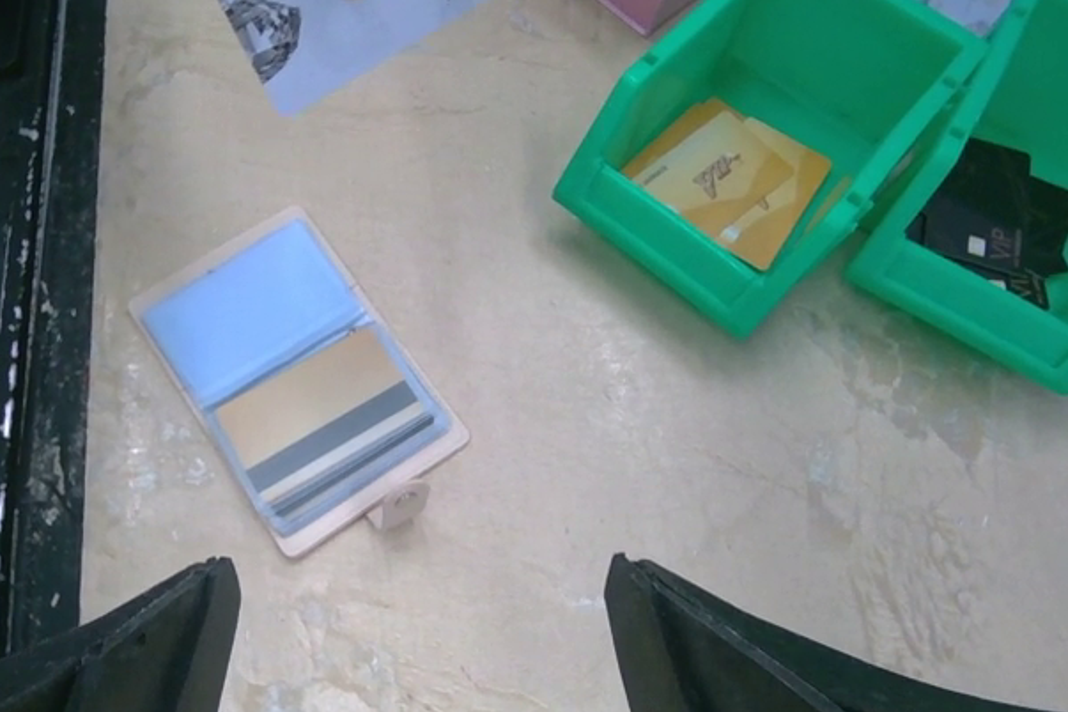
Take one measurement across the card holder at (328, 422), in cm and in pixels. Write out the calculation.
Real size: about 10.0 cm
Opposite edges: (209, 433), (380, 317)
Apparent size = sqrt((380 - 209)^2 + (433 - 317)^2) = 207 px
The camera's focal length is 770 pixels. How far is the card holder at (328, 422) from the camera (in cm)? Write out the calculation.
Depth = focal length * real size / apparent size = 770 * 10.0 / 207 = 37.2 cm
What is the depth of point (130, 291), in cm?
39.8
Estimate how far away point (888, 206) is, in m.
0.391
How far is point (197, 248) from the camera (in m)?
0.408
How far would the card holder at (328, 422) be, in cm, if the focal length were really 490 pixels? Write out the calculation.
Depth = focal length * real size / apparent size = 490 * 10.0 / 207 = 23.7 cm
